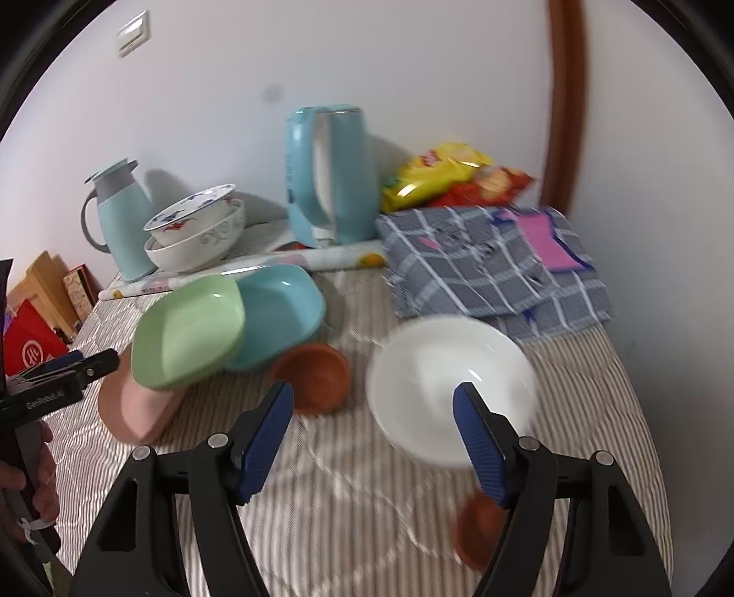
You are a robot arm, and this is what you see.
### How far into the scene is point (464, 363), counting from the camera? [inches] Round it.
9

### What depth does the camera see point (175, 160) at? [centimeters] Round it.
40

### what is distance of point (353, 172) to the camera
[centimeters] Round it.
34

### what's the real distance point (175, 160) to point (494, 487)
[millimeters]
653

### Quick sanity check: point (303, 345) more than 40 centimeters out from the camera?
no

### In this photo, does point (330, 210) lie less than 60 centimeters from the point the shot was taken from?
yes

